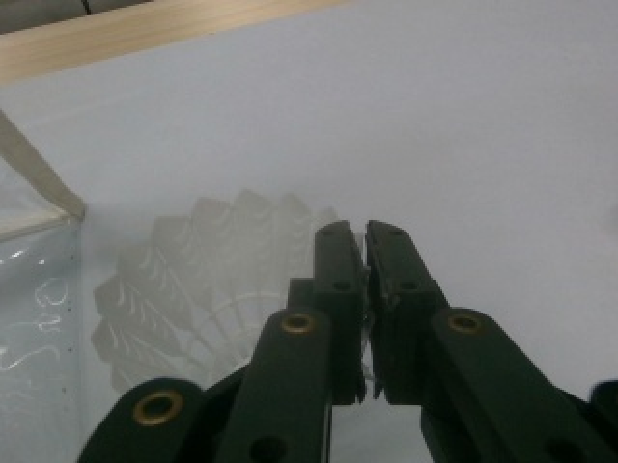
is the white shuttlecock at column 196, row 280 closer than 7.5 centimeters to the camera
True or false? false
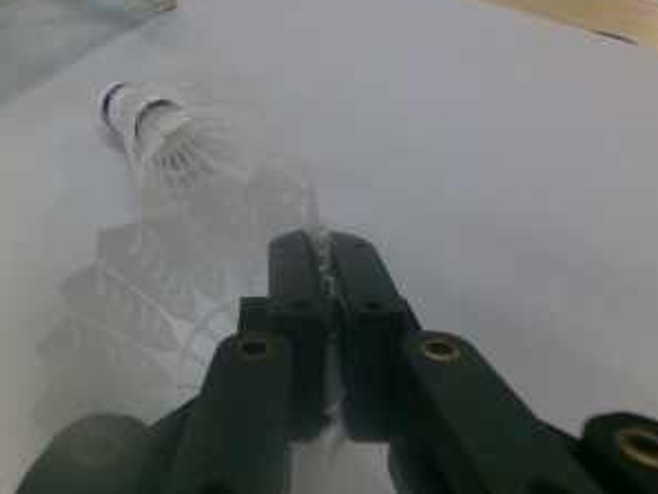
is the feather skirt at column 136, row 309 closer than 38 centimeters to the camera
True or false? true
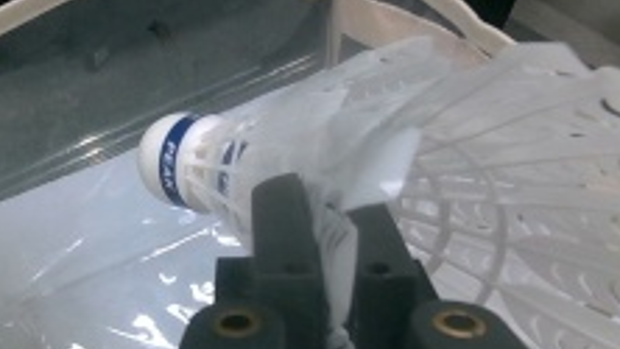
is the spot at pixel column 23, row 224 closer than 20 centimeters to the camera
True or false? false
